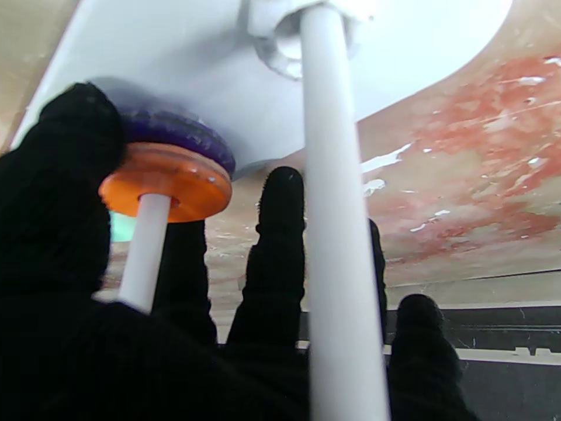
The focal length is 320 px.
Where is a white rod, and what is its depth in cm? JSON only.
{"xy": [147, 241], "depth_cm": 11.3}
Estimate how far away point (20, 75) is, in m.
0.113
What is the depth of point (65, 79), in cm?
11.0
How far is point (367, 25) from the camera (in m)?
0.087
